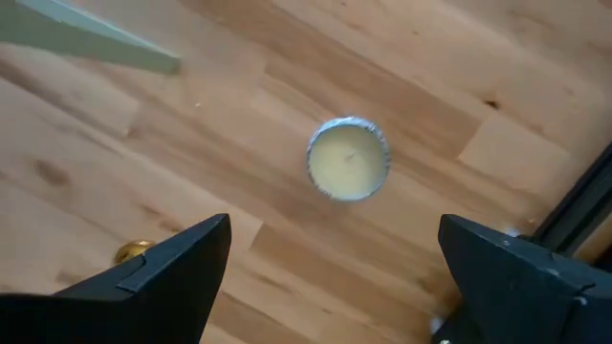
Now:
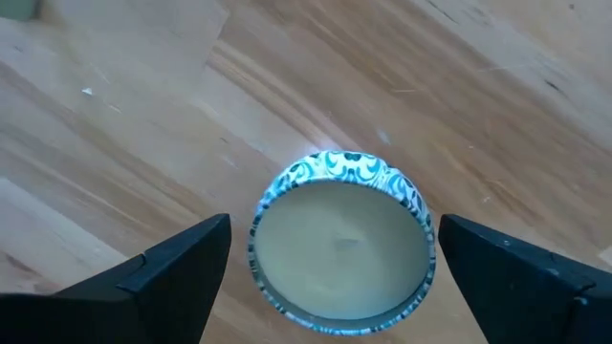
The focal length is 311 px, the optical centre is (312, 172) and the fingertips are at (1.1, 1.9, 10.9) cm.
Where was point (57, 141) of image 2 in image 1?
[180, 134]
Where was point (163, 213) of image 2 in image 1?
[240, 168]
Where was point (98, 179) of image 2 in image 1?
[202, 153]
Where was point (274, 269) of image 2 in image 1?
[319, 177]
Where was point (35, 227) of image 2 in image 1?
[166, 187]
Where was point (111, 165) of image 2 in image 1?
[210, 144]
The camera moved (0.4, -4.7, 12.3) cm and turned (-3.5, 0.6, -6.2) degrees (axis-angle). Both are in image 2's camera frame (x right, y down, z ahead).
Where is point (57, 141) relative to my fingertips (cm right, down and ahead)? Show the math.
Match in image 1: (180, 134)
Lens distortion: small
Corrected for the turn = (180, 134) rotated by (3.5, -0.6, 6.2) degrees = (181, 100)
Shift in x = 181 - 57 = 124 px
Pixels from centre = 181 - 312 = -131 px
Depth = (focal length * move right - pixels from centre * move ahead) / shift = (311 * 0.4 - (-131) * 12.3) / 124 = (124.4 - (-1611.3)) / 124 = 1735.7 / 124 = 14.0 cm
Right of the camera: about -11.7 cm
Down from the camera: about -1.4 cm
Offset = (right, down, depth) - fingertips = (-11.7, -1.4, 14.0) - (1.1, 1.9, 10.9) = (-12.8, -3.3, 3.1) cm
Between the fingers? no
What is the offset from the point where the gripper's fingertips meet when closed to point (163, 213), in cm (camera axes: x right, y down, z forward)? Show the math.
Match in image 1: (240, 168)
Lens distortion: small
Corrected for the turn = (240, 168) rotated by (3.5, -0.6, 6.2) degrees = (238, 141)
Shift in x = 238 - 163 = 75 px
Pixels from centre = 238 - 312 = -74 px
Depth = (focal length * move right - pixels from centre * move ahead) / shift = (311 * 0.4 - (-74) * 12.3) / 75 = (124.4 - (-910.2)) / 75 = 1034.6 / 75 = 13.8 cm
Right of the camera = (x - centre x) * depth / focal length = (163 - 312) * 13.8 / 311 = -6.6 cm
Down from the camera = (y - centre y) * depth / focal length = (213 - 172) * 13.8 / 311 = 1.8 cm
Offset = (right, down, depth) - fingertips = (-6.6, 1.8, 13.8) - (1.1, 1.9, 10.9) = (-7.7, -0.1, 2.9) cm
Between the fingers? no
